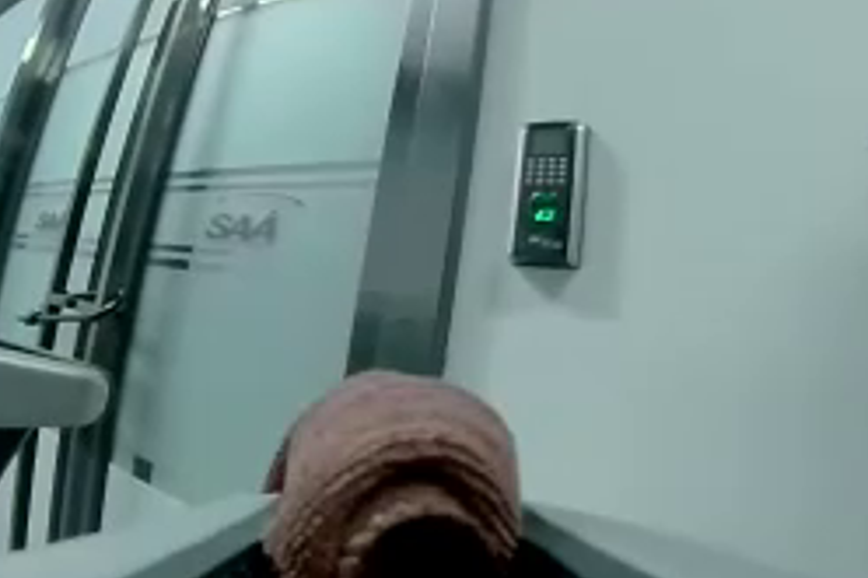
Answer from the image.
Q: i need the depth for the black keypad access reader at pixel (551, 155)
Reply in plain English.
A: Looks like 64.3 centimetres.
